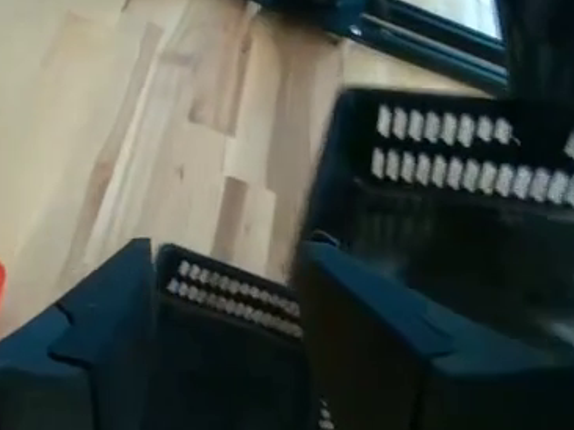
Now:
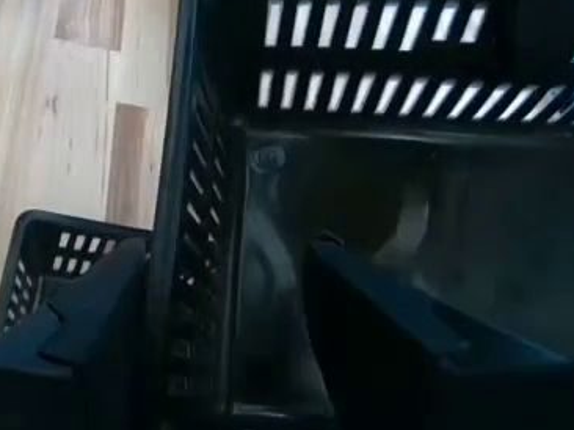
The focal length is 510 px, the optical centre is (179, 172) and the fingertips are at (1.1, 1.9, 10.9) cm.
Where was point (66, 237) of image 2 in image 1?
[186, 267]
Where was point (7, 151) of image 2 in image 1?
[144, 201]
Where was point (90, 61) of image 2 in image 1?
[211, 141]
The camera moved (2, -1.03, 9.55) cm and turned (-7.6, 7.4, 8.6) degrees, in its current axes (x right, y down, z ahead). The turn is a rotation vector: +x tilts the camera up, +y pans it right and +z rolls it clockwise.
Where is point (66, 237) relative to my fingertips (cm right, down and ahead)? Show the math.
Same point in image 1: (186, 267)
Lens distortion: small
Corrected for the turn = (186, 267) rotated by (7.6, -7.4, -8.6) degrees = (129, 202)
Disparity in x = 129 - 66 = 63 px
Pixels from centre = 129 - 179 = -50 px
Depth = (focal length * move right - pixels from centre * move ahead) / disparity = (510 * 2 - (-50) * 9.55) / 63 = (1020 - (-477.5)) / 63 = 1497.5 / 63 = 23.8 cm
Right of the camera = (x - centre x) * depth / focal length = (66 - 179) * 23.8 / 510 = -5.3 cm
Down from the camera = (y - centre y) * depth / focal length = (237 - 172) * 23.8 / 510 = 3.0 cm
From the fingertips = (right, down, depth) - fingertips = (-5.3, 3.0, 23.8) - (1.1, 1.9, 10.9) = (-6.4, 1.1, 12.9) cm
Between the fingers? no
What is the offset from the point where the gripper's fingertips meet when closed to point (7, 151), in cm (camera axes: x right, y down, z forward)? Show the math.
Same point in image 1: (144, 201)
Lens distortion: small
Corrected for the turn = (144, 201) rotated by (7.6, -7.4, -8.6) degrees = (77, 143)
Disparity in x = 77 - 7 = 70 px
Pixels from centre = 77 - 179 = -102 px
Depth = (focal length * move right - pixels from centre * move ahead) / disparity = (510 * 2 - (-102) * 9.55) / 70 = (1020 - (-974.1)) / 70 = 1994.1 / 70 = 28.5 cm
Right of the camera = (x - centre x) * depth / focal length = (7 - 179) * 28.5 / 510 = -9.6 cm
Down from the camera = (y - centre y) * depth / focal length = (151 - 172) * 28.5 / 510 = -1.2 cm
From the fingertips = (right, down, depth) - fingertips = (-9.6, -1.2, 28.5) - (1.1, 1.9, 10.9) = (-10.7, -3.1, 17.6) cm
Between the fingers? no
